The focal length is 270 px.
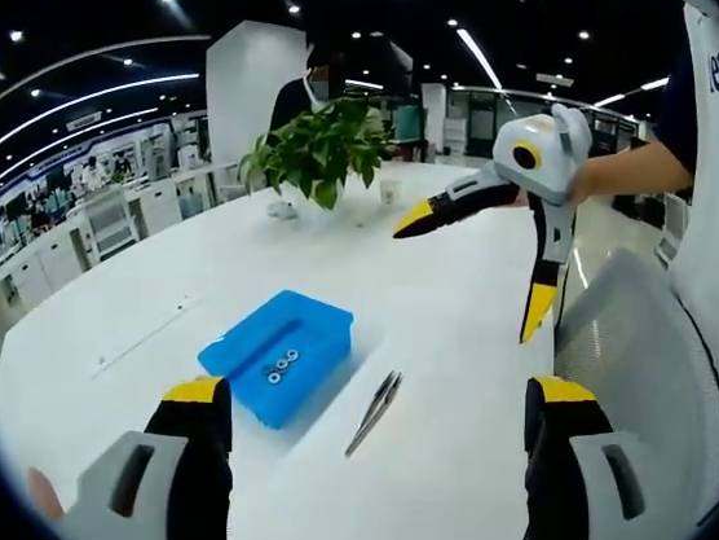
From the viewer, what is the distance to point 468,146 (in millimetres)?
5132

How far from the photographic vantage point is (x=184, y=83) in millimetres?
3036

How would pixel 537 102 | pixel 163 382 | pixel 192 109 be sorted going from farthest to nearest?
pixel 537 102 → pixel 192 109 → pixel 163 382

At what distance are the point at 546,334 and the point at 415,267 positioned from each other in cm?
28.1

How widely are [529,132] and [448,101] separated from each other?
6023mm

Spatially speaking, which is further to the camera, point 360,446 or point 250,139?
point 250,139

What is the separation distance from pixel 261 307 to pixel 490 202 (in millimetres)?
307

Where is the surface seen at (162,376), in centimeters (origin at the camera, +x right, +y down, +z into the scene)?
(-28.5, 15.4, 29.6)

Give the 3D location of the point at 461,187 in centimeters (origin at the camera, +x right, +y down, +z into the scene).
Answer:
(10.2, -8.4, 25.4)

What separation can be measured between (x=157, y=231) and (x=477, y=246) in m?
2.703

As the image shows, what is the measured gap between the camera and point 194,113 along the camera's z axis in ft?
10.989

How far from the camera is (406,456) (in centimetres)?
21.8

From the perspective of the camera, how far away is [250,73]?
2563 mm

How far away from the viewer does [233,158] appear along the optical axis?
3.024m

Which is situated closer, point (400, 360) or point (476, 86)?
point (400, 360)

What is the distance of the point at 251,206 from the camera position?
3.259 feet

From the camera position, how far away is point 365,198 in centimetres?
97.3

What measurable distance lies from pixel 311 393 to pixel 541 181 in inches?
12.60

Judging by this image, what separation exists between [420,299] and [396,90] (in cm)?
196.4

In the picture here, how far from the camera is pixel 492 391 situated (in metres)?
0.271

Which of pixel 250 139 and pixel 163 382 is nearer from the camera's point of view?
pixel 163 382

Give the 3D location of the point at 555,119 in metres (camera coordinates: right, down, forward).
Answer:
(0.168, -0.129, 0.164)

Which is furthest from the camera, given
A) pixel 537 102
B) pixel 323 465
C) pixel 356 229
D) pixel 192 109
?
pixel 537 102
